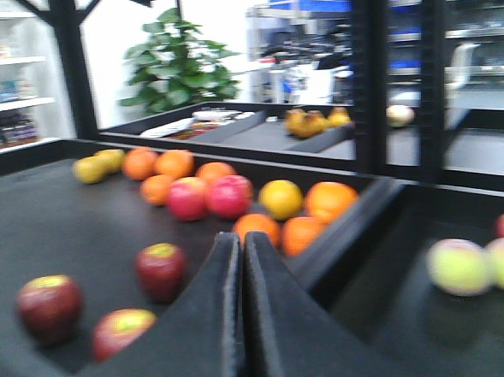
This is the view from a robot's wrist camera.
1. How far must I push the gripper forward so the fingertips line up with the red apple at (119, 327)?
approximately 10.1 inches
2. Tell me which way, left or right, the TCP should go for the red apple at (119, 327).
left
